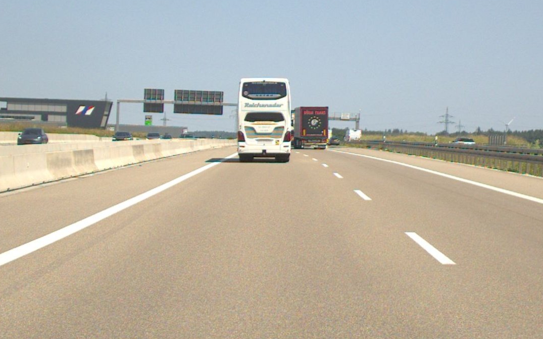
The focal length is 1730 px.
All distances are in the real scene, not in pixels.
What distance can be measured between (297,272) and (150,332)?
5.49 m

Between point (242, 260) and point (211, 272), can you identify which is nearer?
point (211, 272)

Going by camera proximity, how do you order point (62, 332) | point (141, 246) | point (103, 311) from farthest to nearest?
point (141, 246) → point (103, 311) → point (62, 332)

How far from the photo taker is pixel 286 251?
70.5 feet

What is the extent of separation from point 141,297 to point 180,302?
66 cm

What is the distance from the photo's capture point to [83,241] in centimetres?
2320

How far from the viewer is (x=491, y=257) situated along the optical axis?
2066 centimetres

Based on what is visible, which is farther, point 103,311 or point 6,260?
point 6,260

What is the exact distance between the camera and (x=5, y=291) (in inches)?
635

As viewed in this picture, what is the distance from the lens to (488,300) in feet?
51.1

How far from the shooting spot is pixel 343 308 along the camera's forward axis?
580 inches

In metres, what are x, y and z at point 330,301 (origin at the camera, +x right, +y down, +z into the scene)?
(0.52, 1.16, 15.31)

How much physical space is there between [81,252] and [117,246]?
1.23 metres

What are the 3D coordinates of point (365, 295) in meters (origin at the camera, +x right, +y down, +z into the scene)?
(0.87, 1.16, 15.92)

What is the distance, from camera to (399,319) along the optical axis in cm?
1392

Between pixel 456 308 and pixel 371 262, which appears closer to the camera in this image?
pixel 456 308

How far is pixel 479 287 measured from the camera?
16920 mm

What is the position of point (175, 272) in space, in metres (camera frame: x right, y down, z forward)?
(-1.02, 1.08, 18.39)

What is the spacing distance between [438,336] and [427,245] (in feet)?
32.8

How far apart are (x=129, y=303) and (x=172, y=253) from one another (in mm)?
6077

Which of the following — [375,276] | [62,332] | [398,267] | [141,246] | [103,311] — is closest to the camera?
[62,332]

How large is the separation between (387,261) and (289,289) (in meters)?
3.73

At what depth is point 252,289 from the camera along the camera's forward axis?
1660 centimetres
